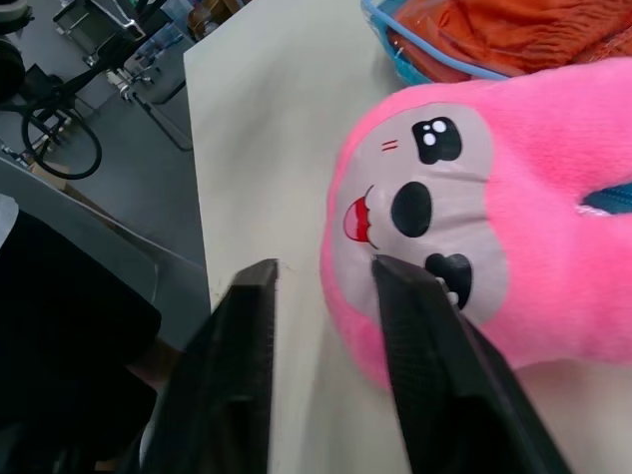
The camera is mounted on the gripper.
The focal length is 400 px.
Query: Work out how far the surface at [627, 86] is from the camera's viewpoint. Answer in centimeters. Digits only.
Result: 9.4
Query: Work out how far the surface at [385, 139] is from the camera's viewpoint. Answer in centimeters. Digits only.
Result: 12.2
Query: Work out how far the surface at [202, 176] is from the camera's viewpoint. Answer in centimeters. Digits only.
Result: 29.9
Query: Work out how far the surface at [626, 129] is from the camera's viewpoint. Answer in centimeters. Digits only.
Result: 9.1
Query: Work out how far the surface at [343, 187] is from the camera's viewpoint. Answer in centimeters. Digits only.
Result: 12.7
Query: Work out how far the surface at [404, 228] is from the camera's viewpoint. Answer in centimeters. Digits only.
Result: 10.7
